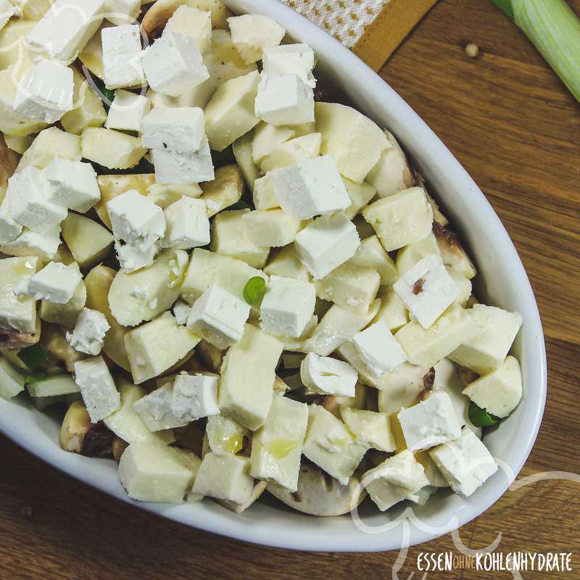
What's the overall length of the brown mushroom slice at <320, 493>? 36 mm
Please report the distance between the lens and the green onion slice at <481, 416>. 357 mm
